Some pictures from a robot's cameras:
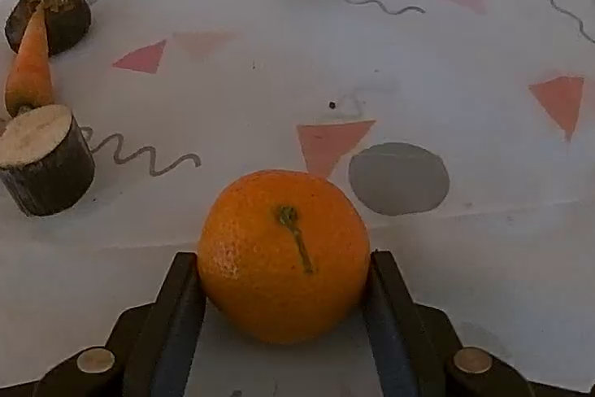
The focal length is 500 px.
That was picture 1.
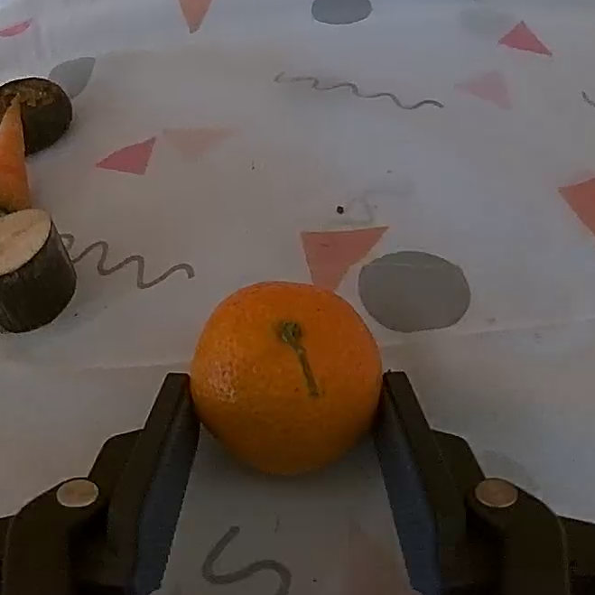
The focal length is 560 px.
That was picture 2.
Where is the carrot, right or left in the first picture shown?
left

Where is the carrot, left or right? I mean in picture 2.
left

